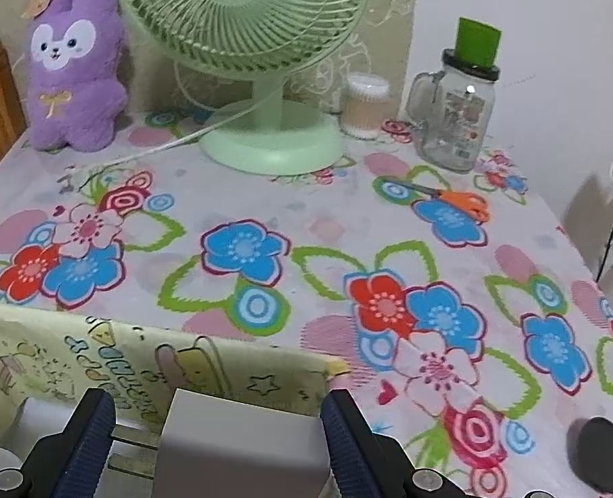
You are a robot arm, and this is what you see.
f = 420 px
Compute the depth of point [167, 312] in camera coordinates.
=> Point [167, 312] sits about 28.9 cm away.
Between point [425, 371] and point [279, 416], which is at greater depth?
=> Point [425, 371] is deeper.
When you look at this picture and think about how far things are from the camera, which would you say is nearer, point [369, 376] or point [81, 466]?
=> That's point [81, 466].
